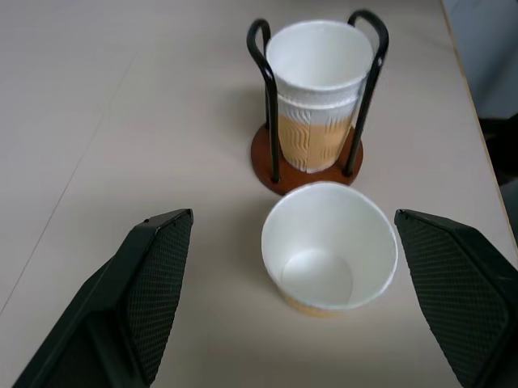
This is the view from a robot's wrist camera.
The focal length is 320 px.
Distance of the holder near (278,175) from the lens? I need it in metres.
0.270 metres.
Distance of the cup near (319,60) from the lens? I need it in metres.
0.245 metres.
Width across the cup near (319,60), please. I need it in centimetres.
About 5.6 centimetres across.
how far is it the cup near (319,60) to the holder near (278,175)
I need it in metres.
I'd say 0.097 metres.
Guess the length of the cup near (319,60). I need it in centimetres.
11.1 centimetres end to end.
